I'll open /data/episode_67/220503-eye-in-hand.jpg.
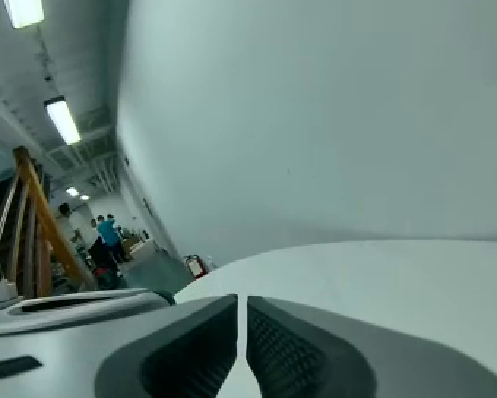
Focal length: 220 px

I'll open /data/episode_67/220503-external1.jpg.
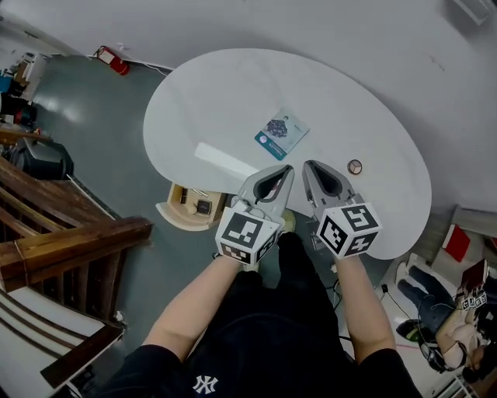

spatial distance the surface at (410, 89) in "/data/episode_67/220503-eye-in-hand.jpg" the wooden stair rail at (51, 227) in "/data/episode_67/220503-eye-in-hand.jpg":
325.0 cm.
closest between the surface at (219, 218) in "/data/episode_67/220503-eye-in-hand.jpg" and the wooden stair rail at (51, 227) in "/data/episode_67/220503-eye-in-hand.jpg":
The surface at (219, 218) in "/data/episode_67/220503-eye-in-hand.jpg".
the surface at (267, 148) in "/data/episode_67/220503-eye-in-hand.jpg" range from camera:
66.8 cm.
